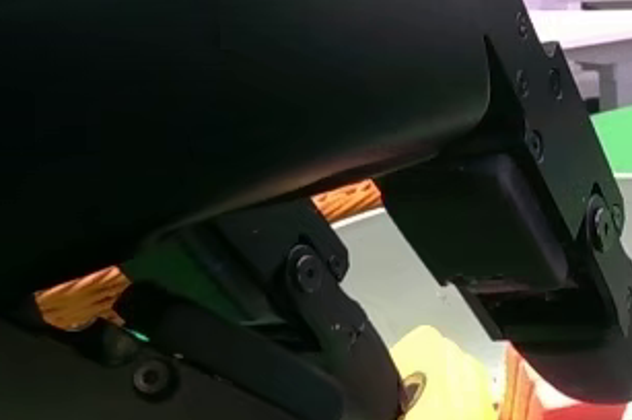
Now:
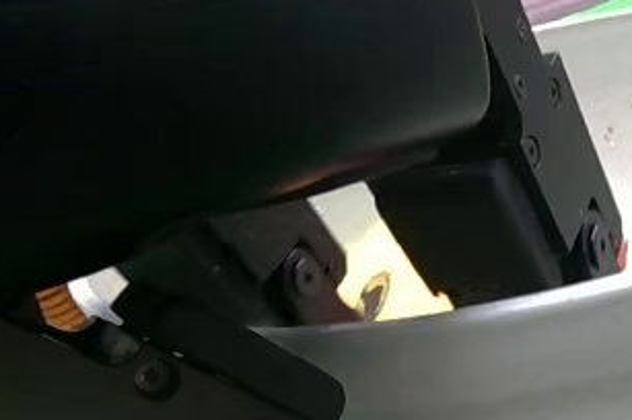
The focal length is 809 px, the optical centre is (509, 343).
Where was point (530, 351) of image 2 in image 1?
out of view
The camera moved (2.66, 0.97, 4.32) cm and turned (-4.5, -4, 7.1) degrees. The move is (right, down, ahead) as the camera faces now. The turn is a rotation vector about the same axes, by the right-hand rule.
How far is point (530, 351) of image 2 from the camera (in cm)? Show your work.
Match in image 1: out of view, so can't triangulate
Depth ~ 10.6 cm
